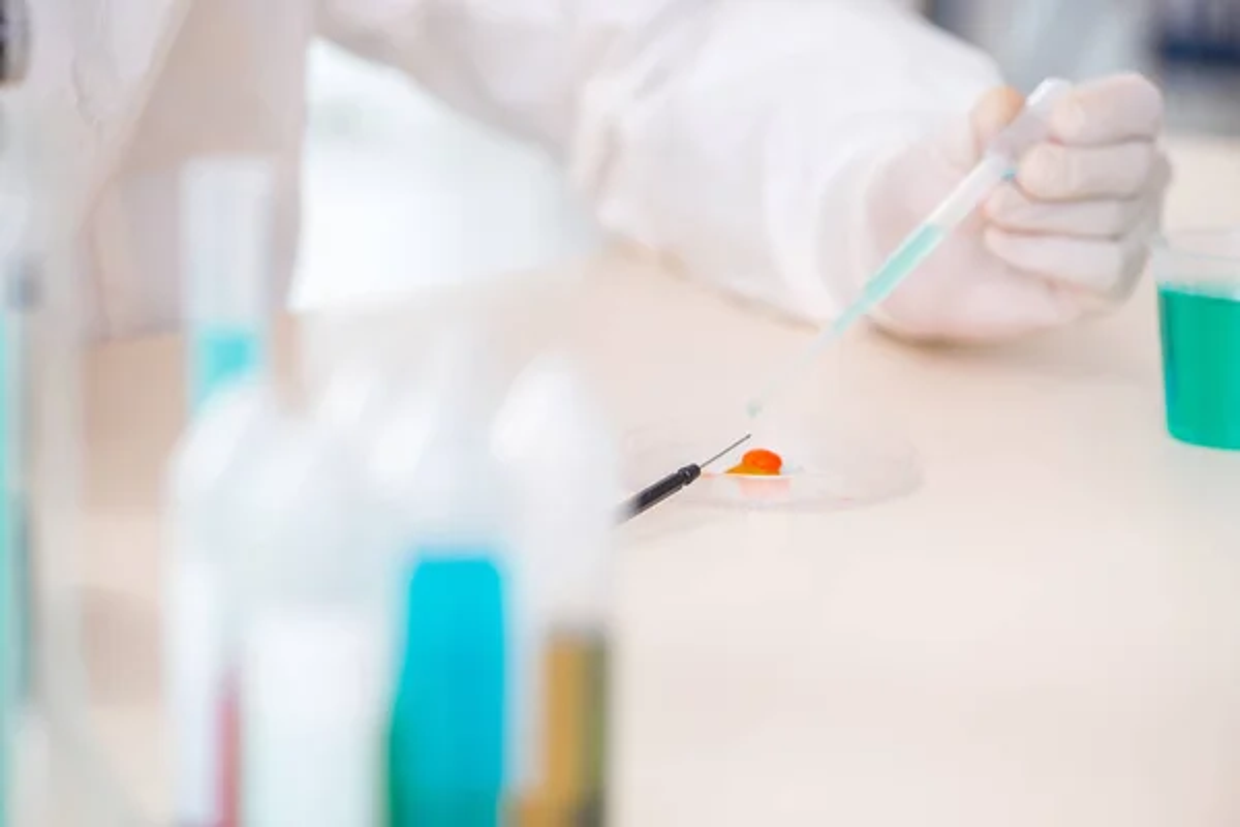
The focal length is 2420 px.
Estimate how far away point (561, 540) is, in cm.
47.0
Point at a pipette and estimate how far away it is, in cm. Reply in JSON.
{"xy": [931, 232], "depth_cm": 74.4}
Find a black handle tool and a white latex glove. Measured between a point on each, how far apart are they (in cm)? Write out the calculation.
Black handle tool: at (674, 484), depth ≈ 68.9 cm
White latex glove: at (1030, 216), depth ≈ 78.1 cm
Gap in the image plane ≈ 14.4 cm
Depth gap = 78.1 - 68.9 = 9.2 cm
Distance = √(gap in the image plane² + depth gap²) = √(14.4² + 9.2²) = 17.1 cm
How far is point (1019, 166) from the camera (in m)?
0.773
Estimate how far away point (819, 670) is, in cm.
59.3
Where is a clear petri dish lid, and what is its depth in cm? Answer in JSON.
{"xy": [802, 449], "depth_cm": 73.1}
